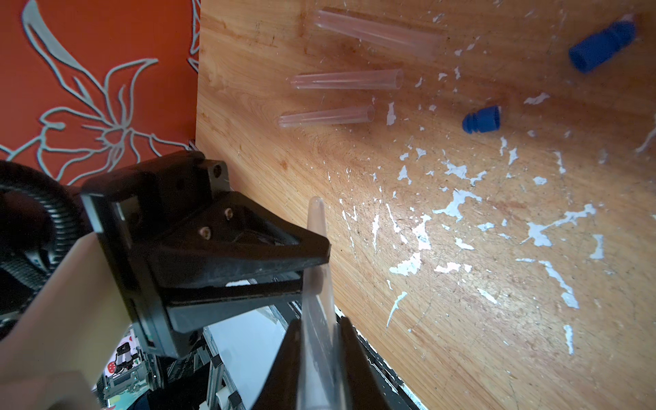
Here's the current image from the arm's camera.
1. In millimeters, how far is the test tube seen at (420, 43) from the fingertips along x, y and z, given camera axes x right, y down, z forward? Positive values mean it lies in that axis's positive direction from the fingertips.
(84, -174, 99)
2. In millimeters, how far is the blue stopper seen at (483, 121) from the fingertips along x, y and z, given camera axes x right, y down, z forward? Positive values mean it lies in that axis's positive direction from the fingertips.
(113, -102, 65)
